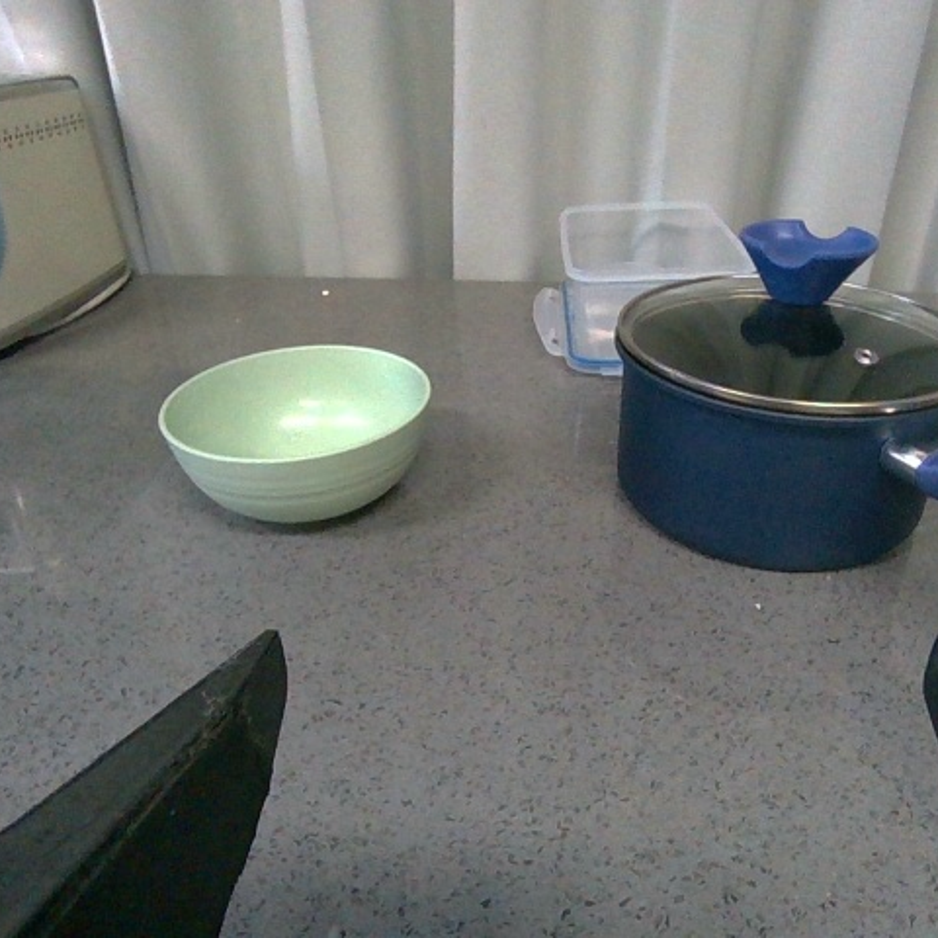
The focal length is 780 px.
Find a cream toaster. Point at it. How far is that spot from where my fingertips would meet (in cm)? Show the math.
Where the fingertips would meet: pixel (587, 653), depth ~ 10.0 cm
Cream toaster: pixel (18, 194), depth ~ 57.7 cm
Forward = object depth - fingertip depth = 57.7 - 10.0 = 47.7 cm
Right of the fingertips ~ -38.8 cm
Down from the fingertips ~ -23.5 cm
Distance = sqrt(forward**2 + right**2 + down**2) = sqrt(47.7**2 + (-38.8)**2 + (-23.5)**2) = 65.8 cm
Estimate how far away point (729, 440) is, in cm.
32.3
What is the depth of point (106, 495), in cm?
41.4
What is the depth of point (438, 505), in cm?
40.3
